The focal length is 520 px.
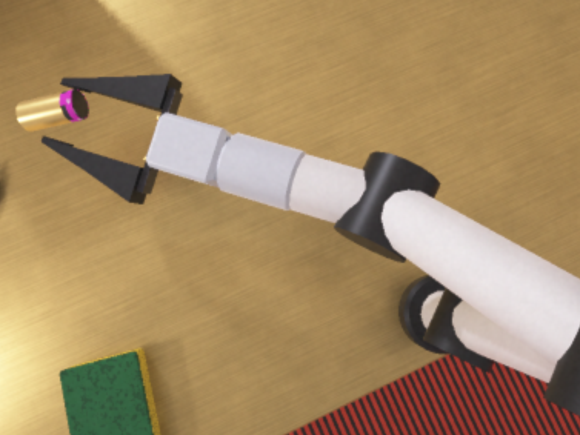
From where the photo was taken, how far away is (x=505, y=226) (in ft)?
1.82

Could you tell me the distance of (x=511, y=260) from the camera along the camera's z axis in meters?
0.28

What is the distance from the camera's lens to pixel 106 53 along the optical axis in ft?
1.89

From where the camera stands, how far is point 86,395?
1.673 feet

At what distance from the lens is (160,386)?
1.767 feet

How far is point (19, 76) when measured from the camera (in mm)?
573

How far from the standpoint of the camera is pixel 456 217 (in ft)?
1.06

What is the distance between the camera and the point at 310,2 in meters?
0.58

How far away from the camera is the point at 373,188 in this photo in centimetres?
36.9
